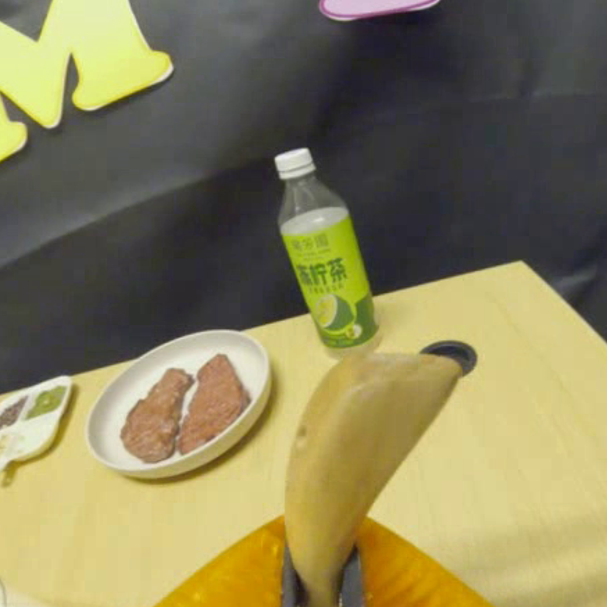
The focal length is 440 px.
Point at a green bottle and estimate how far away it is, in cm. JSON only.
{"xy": [324, 253], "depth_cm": 35.4}
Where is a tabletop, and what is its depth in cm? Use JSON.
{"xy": [571, 489], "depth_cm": 23.1}
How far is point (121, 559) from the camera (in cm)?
29.1
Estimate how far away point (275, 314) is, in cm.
67.8
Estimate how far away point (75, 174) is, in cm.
53.3
